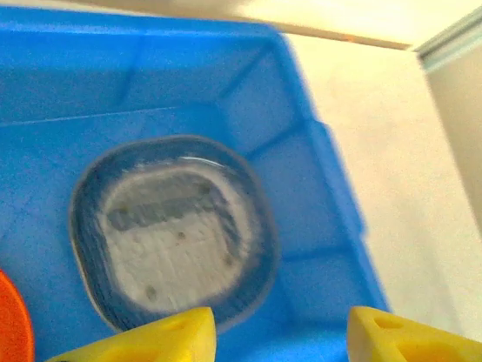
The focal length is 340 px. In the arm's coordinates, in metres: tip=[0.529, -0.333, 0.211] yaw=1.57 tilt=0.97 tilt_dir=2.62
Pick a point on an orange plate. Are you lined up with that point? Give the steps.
Orange plate: at (15, 332)
Where the gripper would land if lowered vertically: (129, 323)
Error right in the image ≈ -0.061 m
Error up in the image ≈ -0.004 m
Image right, in the arm's axes = (cos(yaw), sin(yaw)) = (cos(1.57), sin(1.57)) = (0.001, 1.000)
Image up, in the arm's axes = (-sin(yaw), cos(yaw)) = (-1.000, 0.001)
Move = error right × image right + error up × image up = -0.061 × (0.001, 1.000) + (-0.004) × (-1.000, 0.001) = (0.004, -0.061) m
Target = tip + move = (0.529, -0.333) + (0.004, -0.061) = (0.533, -0.394) m
Length of the move = √(0.004² + (-0.061)²) = 0.061 m
Lined up (within 0.02 m)? 0.061 ≥ 0.02, so no
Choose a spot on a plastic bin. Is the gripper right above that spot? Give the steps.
Plastic bin: at (88, 82)
Where the gripper would land if lowered vertically: (129, 323)
Error right in the image ≈ -0.053 m
Error up in the image ≈ 0.138 m
Image right, in the arm's axes = (cos(yaw), sin(yaw)) = (cos(1.57), sin(1.57)) = (0.001, 1.000)
Image up, in the arm's axes = (-sin(yaw), cos(yaw)) = (-1.000, 0.001)
Move = error right × image right + error up × image up = -0.053 × (0.001, 1.000) + 0.138 × (-1.000, 0.001) = (-0.138, -0.053) m
Target = tip + move = (0.529, -0.333) + (-0.138, -0.053) = (0.391, -0.386) m
Length of the move = √((-0.138)² + (-0.053)²) = 0.148 m
Lined up (within 0.02 m)? 0.148 ≥ 0.02, so no
